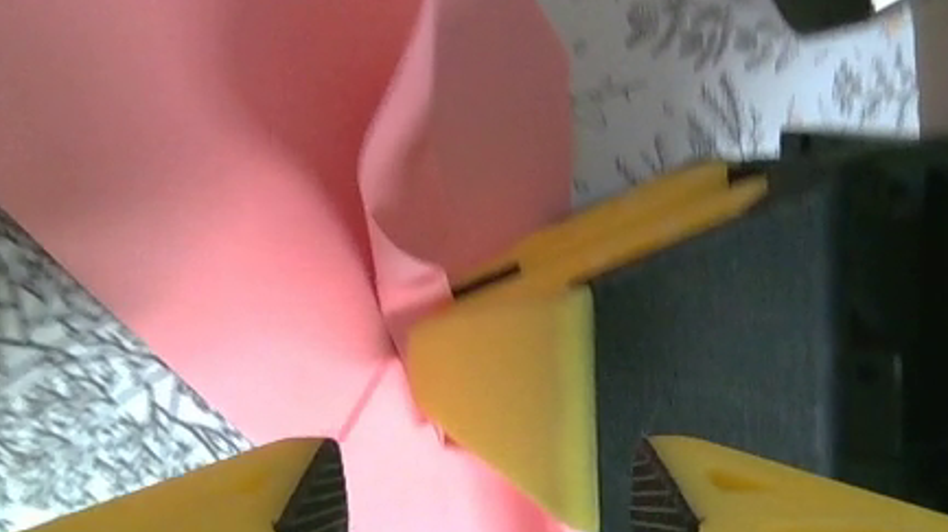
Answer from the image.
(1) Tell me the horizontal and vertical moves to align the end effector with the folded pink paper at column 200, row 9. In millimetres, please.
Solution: 41 millimeters left, 38 millimeters up
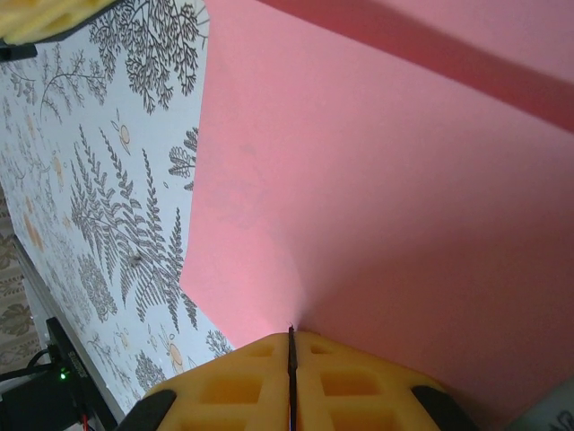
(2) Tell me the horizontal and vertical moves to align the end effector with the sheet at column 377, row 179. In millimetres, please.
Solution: 15 millimeters right, 51 millimeters up
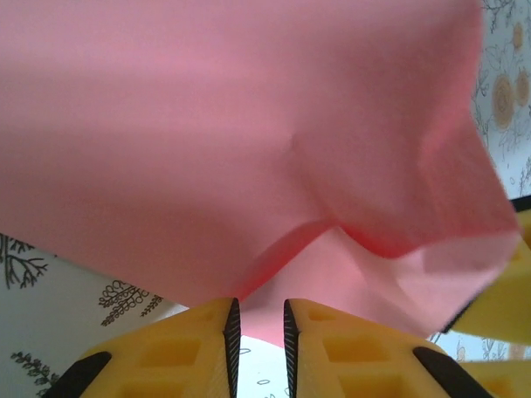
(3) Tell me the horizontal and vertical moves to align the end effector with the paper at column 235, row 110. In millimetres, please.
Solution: 8 millimeters left, 47 millimeters up
